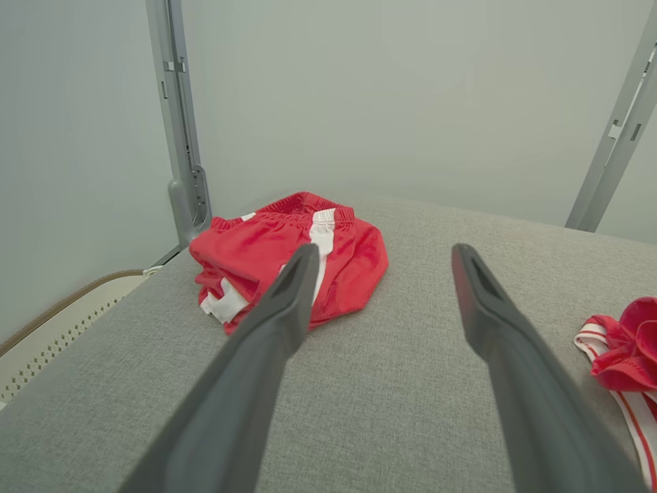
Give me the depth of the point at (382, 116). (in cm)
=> 73.9
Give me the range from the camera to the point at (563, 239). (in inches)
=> 16.6
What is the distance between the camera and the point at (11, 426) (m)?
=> 0.236
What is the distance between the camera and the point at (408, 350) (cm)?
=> 26.2
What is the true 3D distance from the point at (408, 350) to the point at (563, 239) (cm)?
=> 32.0
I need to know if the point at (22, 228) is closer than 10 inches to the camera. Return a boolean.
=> false
